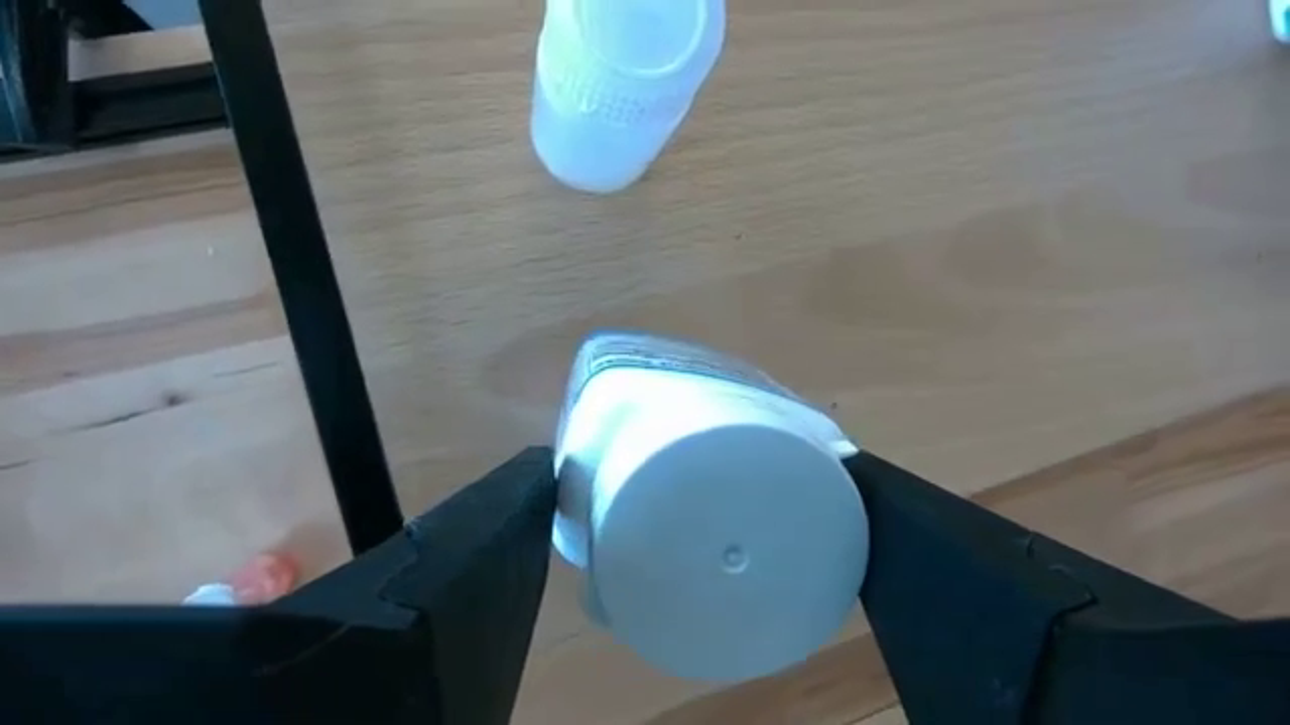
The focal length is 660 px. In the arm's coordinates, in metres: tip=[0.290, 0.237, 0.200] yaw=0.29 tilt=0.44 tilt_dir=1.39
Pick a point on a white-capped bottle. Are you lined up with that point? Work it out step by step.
White-capped bottle: pixel (706, 534)
Going straight down, the gripper lands at: (710, 482)
Error right in the image ~ -0.008 m
Error up in the image ~ -0.003 m
Image right, in the arm's axes = (cos(yaw), sin(yaw)) = (cos(0.29), sin(0.29)) = (0.958, 0.286)
Image up, in the arm's axes = (-sin(yaw), cos(yaw)) = (-0.286, 0.958)
Move = error right * image right + error up * image up = -0.008 * (0.958, 0.286) + (-0.003) * (-0.286, 0.958) = (-0.007, -0.005) m
New position = tip + move = (0.290, 0.237) + (-0.007, -0.005) = (0.283, 0.232) m
Length of the move = sqrt((-0.007)**2 + (-0.005)**2) = 0.009 m
Lined up (within 0.02 m)? 0.009 < 0.02, so yes
